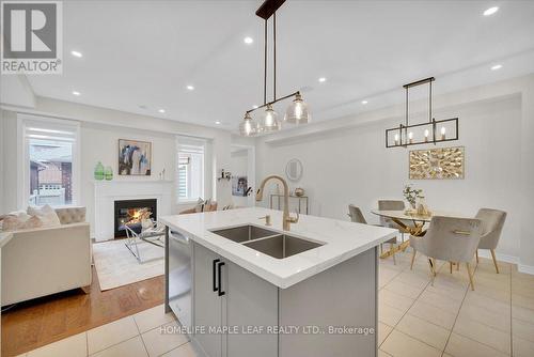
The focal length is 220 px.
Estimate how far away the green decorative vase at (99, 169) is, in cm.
450.2
